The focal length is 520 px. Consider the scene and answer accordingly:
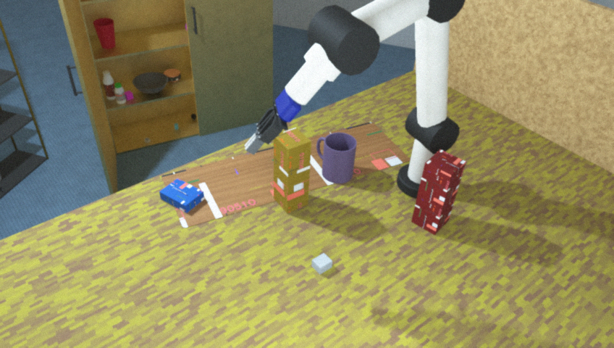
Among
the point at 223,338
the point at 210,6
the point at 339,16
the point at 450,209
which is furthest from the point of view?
the point at 210,6

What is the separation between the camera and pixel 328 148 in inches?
55.52

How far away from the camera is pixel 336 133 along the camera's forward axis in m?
1.465

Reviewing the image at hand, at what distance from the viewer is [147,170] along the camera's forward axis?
99.60 inches

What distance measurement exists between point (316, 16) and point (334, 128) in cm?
73.0

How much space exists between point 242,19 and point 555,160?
1.543m

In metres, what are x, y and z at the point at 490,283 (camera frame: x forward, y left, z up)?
(1.217, -0.428, -0.254)

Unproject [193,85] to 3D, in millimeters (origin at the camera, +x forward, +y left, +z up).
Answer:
(2570, 558, 433)

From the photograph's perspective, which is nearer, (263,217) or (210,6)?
(263,217)

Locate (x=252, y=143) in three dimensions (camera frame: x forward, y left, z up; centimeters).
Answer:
(106.6, 11.2, 6.1)

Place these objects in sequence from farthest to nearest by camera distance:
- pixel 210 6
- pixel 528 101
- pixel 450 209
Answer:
pixel 210 6
pixel 528 101
pixel 450 209

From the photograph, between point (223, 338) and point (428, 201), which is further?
point (428, 201)

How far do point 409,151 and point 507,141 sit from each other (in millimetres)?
334

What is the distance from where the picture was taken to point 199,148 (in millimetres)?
2676

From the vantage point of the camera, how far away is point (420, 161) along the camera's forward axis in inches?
54.58

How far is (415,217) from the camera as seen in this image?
4.412 ft

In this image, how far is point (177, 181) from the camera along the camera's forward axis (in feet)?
4.615

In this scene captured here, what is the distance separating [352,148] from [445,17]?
0.451m

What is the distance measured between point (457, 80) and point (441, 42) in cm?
78.8

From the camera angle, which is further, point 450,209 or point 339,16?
point 450,209

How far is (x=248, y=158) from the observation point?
154.2cm

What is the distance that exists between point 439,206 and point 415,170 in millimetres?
169

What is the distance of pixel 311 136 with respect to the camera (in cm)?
164.2
